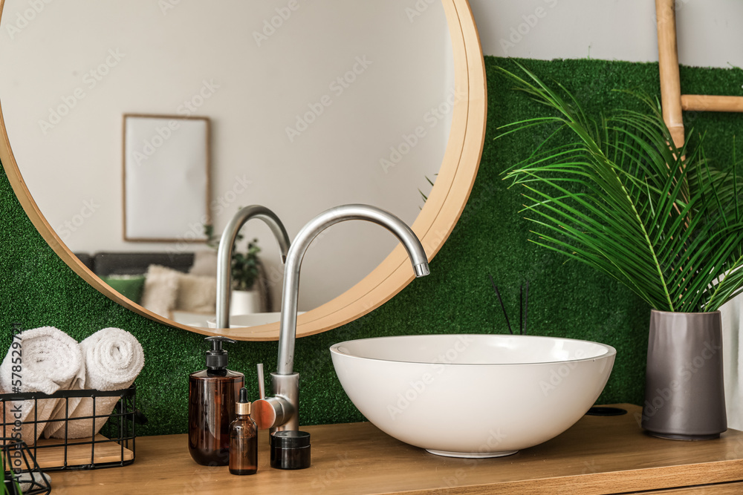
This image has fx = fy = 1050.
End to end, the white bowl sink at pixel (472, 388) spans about 1.2 ft.
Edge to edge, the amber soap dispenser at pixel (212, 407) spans 0.2 ft.
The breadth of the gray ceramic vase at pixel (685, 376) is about 0.4 ft.
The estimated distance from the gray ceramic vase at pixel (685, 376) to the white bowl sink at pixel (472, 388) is 1.4 ft.
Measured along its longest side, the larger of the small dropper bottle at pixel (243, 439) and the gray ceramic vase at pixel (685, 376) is the gray ceramic vase.
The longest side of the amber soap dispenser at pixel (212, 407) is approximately 0.6 ft.
